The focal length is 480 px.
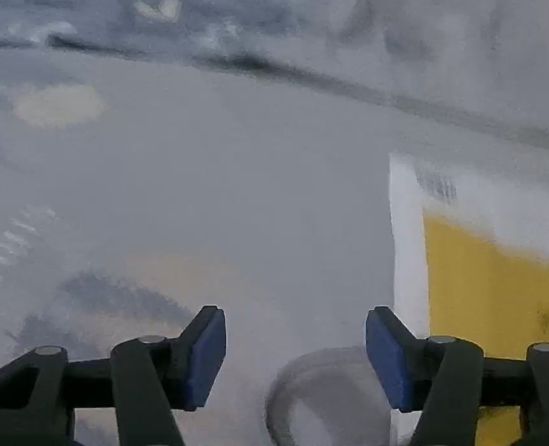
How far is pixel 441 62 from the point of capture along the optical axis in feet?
2.058

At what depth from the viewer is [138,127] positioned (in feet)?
1.236

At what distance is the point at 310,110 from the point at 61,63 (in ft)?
0.897

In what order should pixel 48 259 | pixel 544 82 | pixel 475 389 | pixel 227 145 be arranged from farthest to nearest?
pixel 544 82, pixel 227 145, pixel 48 259, pixel 475 389

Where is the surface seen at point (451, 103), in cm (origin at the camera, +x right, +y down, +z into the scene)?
(20.9, -14.0, 52.7)

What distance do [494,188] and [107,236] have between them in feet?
0.914

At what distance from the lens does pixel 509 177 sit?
0.417m

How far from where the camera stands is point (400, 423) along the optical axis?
0.183 meters

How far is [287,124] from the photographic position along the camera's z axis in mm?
417

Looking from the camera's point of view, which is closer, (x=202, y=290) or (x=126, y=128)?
(x=202, y=290)

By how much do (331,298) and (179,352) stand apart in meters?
0.154

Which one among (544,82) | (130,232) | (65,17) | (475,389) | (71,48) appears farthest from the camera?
(544,82)

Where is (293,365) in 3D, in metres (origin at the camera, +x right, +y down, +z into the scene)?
(0.009, 0.066, 0.215)

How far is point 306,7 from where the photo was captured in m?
0.634

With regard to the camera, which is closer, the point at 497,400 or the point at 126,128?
the point at 497,400

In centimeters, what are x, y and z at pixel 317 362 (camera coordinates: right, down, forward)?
(2.0, 6.6, 21.8)

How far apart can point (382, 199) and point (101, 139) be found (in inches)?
8.63

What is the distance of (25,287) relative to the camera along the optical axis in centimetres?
22.4

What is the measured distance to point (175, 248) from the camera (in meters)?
0.268

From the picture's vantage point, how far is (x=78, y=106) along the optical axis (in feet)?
1.290

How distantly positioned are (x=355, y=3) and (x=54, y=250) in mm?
559

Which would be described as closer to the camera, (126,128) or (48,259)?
(48,259)

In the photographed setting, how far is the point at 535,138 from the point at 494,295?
34.6cm
